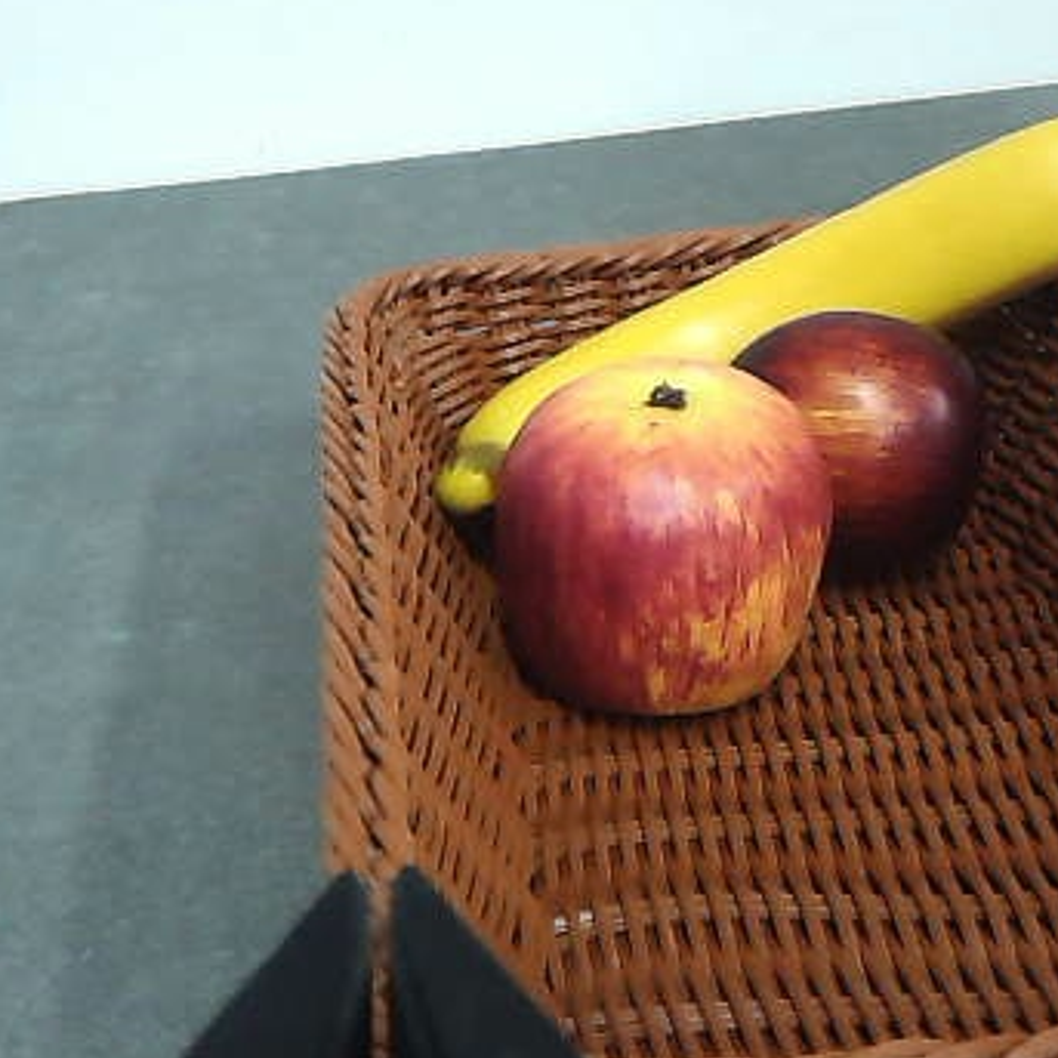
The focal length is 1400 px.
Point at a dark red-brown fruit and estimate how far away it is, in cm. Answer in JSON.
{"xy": [868, 430], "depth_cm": 31.0}
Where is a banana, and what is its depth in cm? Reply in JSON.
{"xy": [852, 266], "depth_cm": 35.4}
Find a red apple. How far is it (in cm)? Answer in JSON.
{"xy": [658, 532], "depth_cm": 26.9}
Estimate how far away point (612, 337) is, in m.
0.37
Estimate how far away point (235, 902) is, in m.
0.29
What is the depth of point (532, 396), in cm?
35.5
